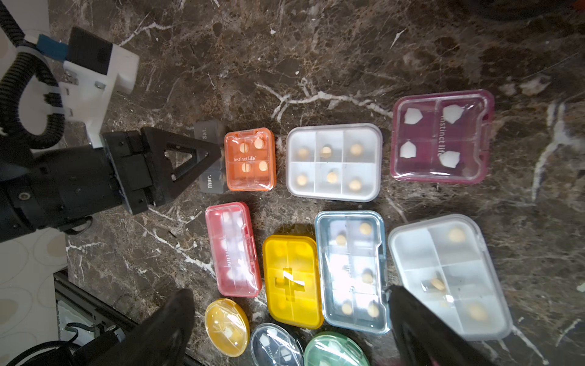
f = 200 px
Prompt: Determine whether the gripper is lined up with the orange pillbox to a tolerance of 2.5 cm. (Y/N)
Response: N.

